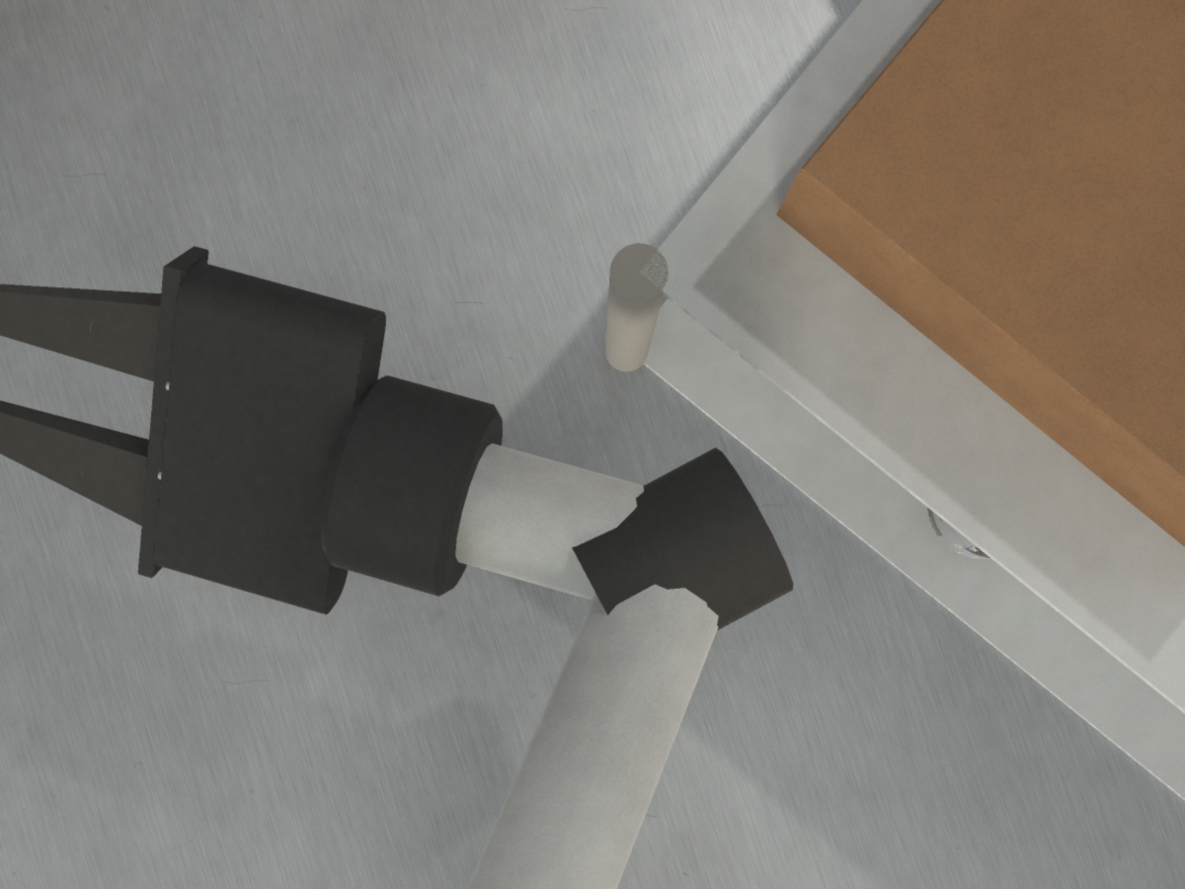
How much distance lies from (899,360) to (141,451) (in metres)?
0.266

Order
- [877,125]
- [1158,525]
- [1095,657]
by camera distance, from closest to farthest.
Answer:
1. [877,125]
2. [1158,525]
3. [1095,657]

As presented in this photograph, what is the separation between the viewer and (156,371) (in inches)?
20.07

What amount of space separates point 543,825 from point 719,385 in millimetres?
335

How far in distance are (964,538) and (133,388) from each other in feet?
1.307

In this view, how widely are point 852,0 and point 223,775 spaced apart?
0.485 metres

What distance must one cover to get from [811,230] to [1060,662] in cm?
30.1

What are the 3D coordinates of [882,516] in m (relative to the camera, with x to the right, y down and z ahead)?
(0.138, 0.034, 0.741)

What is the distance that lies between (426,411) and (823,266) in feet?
0.511

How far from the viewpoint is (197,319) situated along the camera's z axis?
1.632 feet

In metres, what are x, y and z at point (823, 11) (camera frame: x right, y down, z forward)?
(0.114, -0.214, 0.766)

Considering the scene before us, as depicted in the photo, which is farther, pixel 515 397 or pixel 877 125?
pixel 515 397

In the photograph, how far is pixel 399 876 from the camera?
0.733 m

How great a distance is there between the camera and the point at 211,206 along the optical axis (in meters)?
0.758

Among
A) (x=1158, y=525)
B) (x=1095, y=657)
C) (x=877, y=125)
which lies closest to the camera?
(x=877, y=125)

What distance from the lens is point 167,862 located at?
2.405 feet

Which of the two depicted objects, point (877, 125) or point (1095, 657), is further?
point (1095, 657)

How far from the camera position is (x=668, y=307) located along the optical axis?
29.47 inches

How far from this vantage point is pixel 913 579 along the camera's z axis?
738 mm

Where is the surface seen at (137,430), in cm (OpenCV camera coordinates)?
(-22.0, -0.7, 74.9)

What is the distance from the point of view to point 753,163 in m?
0.557

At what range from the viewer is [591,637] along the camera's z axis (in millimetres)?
483

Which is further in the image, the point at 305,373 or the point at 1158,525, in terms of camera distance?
the point at 1158,525
